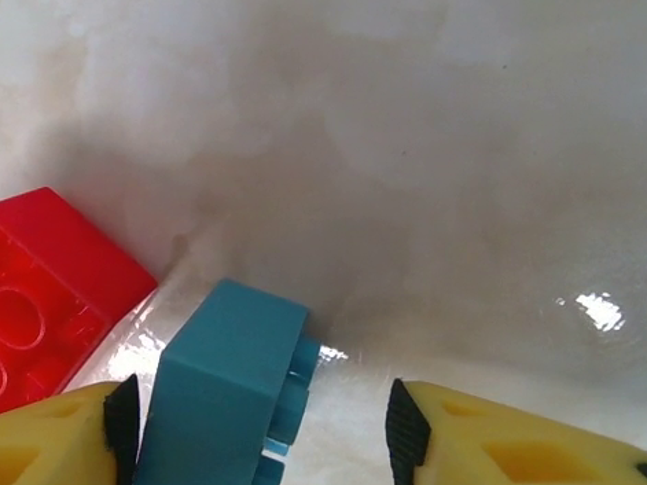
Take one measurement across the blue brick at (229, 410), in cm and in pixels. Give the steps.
Physical size ≈ 2.5 cm
Opposite edges: (152, 391), (298, 427)
Size in pixels = sqrt((298 - 152)^2 + (427 - 391)^2) = 150 px
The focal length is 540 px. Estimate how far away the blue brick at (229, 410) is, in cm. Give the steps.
Depth = focal length * physical size / size in pixels = 540 * 2.5 / 150 = 9.0 cm
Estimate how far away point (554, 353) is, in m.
0.098
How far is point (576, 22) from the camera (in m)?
0.086
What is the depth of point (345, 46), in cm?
9.6
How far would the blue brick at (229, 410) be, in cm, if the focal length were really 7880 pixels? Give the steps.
Depth = focal length * physical size / size in pixels = 7880 * 2.5 / 150 = 131.3 cm
